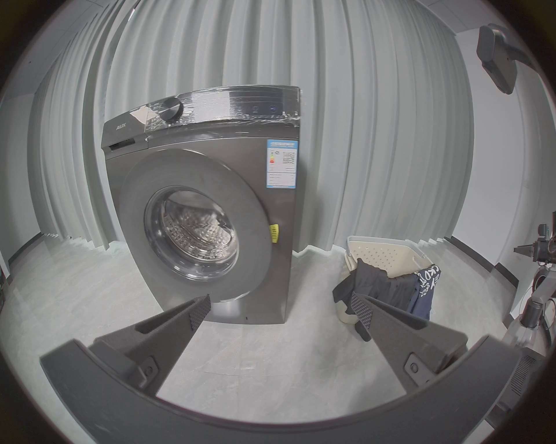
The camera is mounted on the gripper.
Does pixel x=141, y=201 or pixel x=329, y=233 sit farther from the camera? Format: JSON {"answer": "pixel x=329, y=233"}
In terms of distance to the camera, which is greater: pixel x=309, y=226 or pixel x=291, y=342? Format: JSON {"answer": "pixel x=309, y=226"}
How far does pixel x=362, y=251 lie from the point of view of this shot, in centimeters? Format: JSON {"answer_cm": 67.8}
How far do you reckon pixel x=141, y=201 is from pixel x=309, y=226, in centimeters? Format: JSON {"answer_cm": 96.6}
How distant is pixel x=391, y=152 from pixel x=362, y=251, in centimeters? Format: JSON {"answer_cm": 75.5}
